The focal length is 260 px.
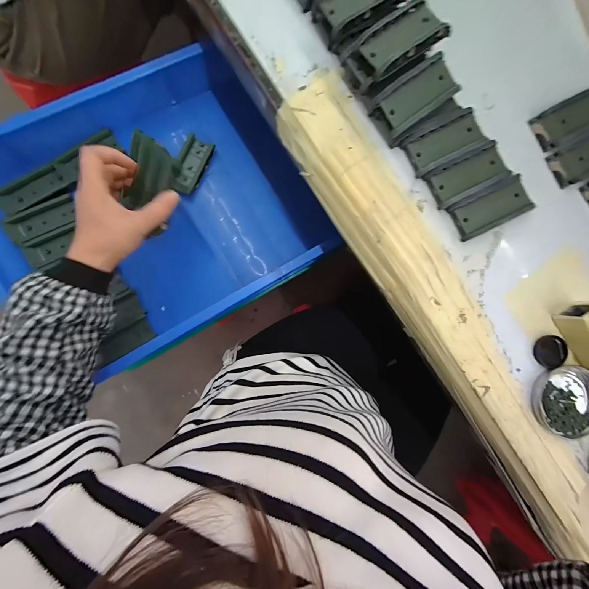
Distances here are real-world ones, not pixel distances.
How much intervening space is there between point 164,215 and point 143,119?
30.3 centimetres

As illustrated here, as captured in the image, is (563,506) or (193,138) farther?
(193,138)

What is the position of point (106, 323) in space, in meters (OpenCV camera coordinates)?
(-0.207, 0.032, 0.288)

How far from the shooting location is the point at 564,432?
0.292 m

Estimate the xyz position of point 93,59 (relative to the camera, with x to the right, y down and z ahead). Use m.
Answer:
(-0.396, -0.464, 0.515)

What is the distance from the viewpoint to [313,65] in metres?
0.296

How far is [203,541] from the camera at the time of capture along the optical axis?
0.383ft

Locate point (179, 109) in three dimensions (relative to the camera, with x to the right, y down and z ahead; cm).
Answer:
(-20.4, -32.8, 46.3)

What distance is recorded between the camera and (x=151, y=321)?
417 millimetres

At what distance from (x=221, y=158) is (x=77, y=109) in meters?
0.218

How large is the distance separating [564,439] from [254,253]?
18.32 inches

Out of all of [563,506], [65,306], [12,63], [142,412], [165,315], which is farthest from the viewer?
[142,412]

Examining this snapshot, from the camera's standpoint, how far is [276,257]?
1.501 feet

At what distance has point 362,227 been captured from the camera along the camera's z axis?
11.41 inches

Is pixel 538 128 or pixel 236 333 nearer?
pixel 538 128

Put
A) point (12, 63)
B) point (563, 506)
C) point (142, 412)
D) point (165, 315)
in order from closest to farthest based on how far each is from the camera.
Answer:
point (563, 506)
point (165, 315)
point (12, 63)
point (142, 412)

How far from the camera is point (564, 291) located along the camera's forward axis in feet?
1.020

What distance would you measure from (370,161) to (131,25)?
60.9 cm

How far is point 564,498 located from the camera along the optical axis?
28.9 centimetres

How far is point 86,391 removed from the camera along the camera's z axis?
28.9 centimetres

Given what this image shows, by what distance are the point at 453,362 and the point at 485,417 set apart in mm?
72

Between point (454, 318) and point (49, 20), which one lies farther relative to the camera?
point (49, 20)

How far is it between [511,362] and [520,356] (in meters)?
0.013
